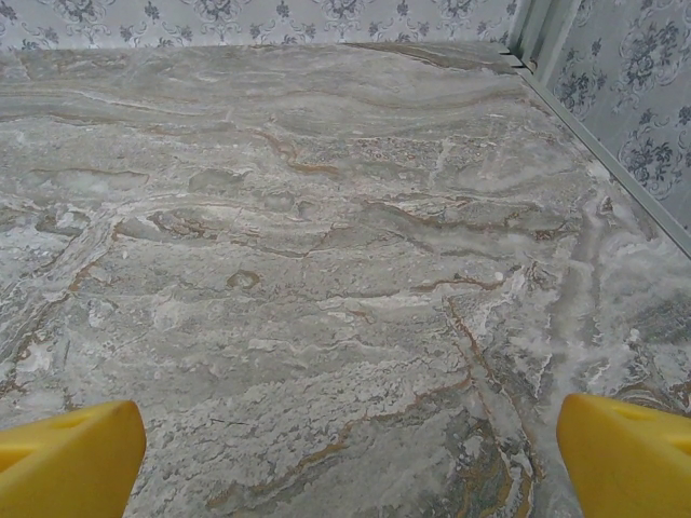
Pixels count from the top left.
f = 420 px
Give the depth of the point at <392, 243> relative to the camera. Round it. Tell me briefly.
The point at <392, 243> sits about 0.22 m away.
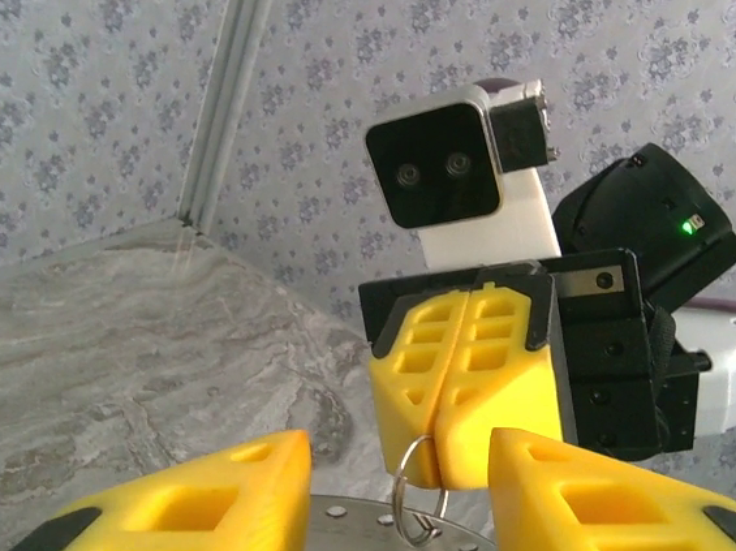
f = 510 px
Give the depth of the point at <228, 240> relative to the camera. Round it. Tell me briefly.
The point at <228, 240> sits about 0.89 m away.
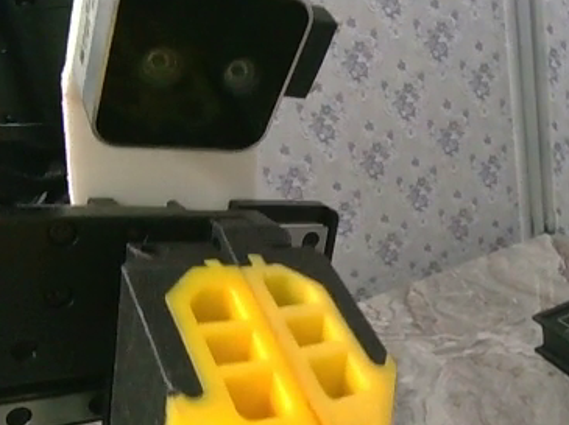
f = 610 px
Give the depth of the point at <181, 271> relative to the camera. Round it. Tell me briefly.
The point at <181, 271> sits about 0.13 m away.
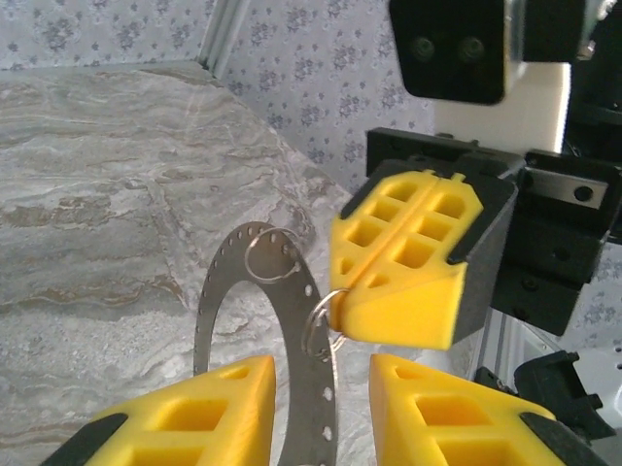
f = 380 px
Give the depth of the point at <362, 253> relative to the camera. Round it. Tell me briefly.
The point at <362, 253> sits about 0.12 m away.
